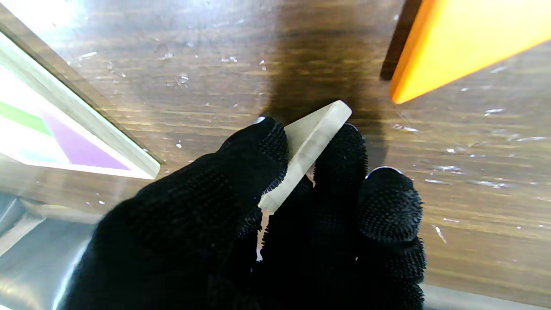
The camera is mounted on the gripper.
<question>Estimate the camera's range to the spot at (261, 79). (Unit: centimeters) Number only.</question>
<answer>7.6</answer>
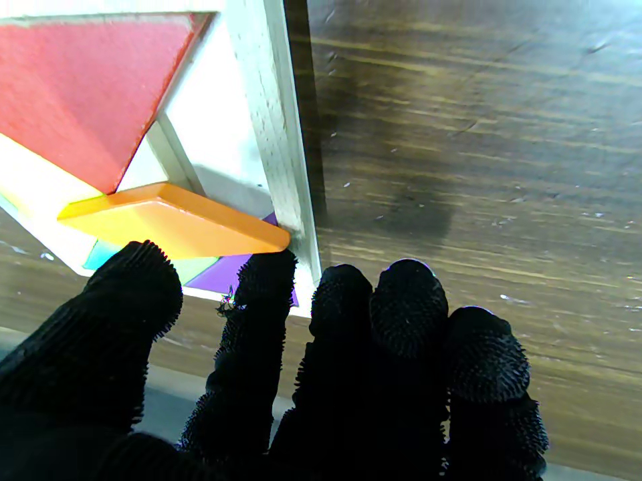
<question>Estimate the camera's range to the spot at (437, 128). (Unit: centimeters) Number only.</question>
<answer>10.1</answer>
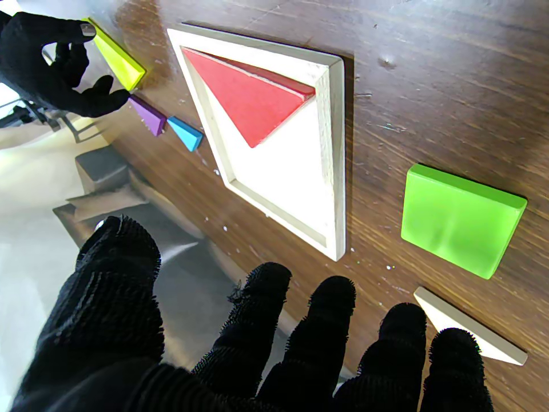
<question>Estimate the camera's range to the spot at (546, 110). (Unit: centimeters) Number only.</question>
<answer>10.2</answer>
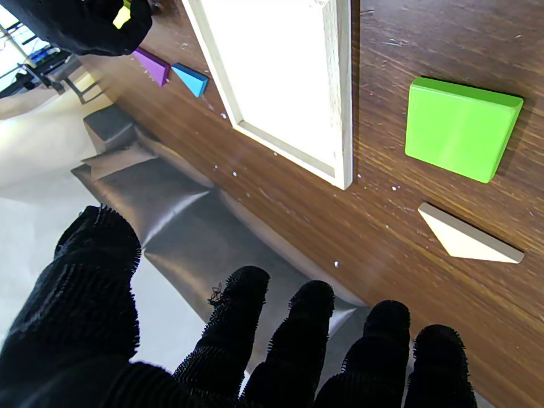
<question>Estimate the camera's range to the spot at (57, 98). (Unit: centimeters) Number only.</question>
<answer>106.4</answer>
